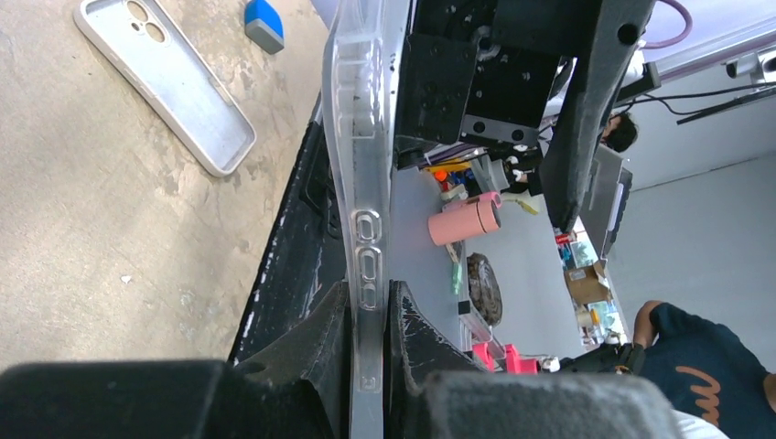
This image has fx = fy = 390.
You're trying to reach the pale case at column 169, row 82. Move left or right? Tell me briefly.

My answer: left.

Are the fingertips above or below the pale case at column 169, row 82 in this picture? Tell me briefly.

The fingertips appear below the pale case at column 169, row 82 in the picture.

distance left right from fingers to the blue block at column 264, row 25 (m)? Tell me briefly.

Looks like 0.137 meters left.

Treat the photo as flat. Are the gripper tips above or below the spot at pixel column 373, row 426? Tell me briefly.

In the photo, the gripper tips are above the spot at pixel column 373, row 426.

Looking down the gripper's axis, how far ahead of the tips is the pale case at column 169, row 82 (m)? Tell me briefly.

Around 0.218 meters to go.

